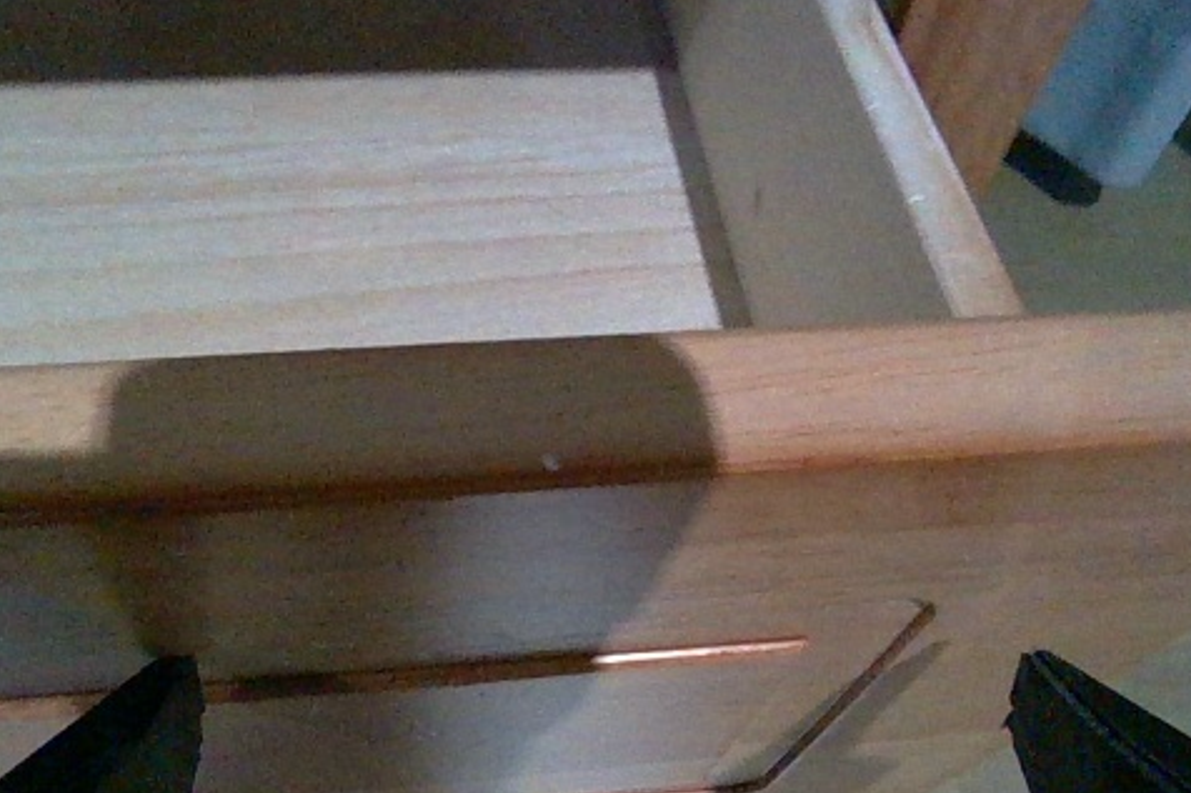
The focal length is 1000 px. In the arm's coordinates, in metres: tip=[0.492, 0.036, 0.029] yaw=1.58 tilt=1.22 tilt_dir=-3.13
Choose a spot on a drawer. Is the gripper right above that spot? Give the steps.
Drawer: pixel (414, 278)
Spot straight below the gripper: (596, 688)
Error right in the picture ~ -0.033 m
Error up in the picture ~ 0.130 m
Picture right, in the arm's axes = (cos(yaw), sin(yaw)) = (cos(1.58), sin(1.58)) = (-0.009, 1.000)
Picture up, in the arm's axes = (-sin(yaw), cos(yaw)) = (-1.000, -0.009)
Move = error right * picture right + error up * picture up = -0.033 * (-0.009, 1.000) + 0.130 * (-1.000, -0.009) = (-0.130, -0.034) m
New position = tip + move = (0.492, 0.036) + (-0.130, -0.034) = (0.362, 0.002) m
Length of the move = sqrt((-0.130)**2 + (-0.034)**2) = 0.134 m
Lined up (within 0.02 m)? 0.134 >= 0.02, so no
